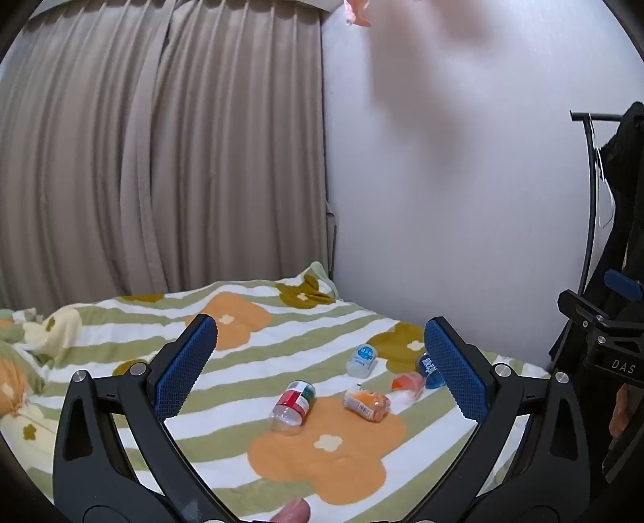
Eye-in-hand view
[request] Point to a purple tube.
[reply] There isn't a purple tube in this view.
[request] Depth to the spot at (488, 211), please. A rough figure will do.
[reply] The spot at (488, 211) sits about 617 millimeters away.
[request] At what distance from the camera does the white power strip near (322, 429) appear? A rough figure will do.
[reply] I can't tell, because I don't see any white power strip.
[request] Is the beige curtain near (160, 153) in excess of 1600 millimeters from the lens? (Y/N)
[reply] N
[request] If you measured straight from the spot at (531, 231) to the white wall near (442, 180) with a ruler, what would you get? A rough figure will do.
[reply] Around 338 millimeters, point to point.
